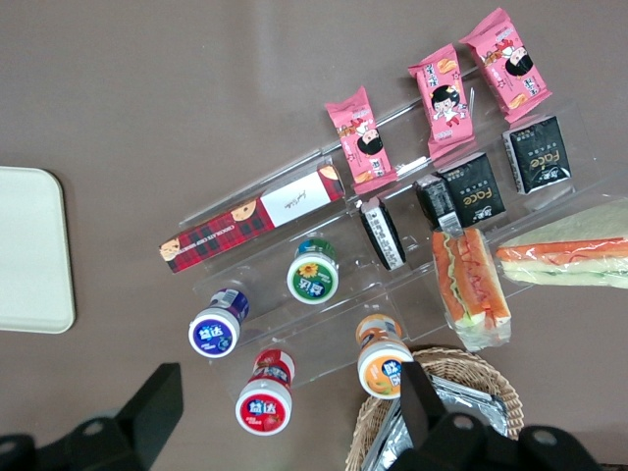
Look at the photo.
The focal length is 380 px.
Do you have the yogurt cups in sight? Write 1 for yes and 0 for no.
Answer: 1
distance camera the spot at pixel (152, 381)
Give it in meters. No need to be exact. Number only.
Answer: 0.12
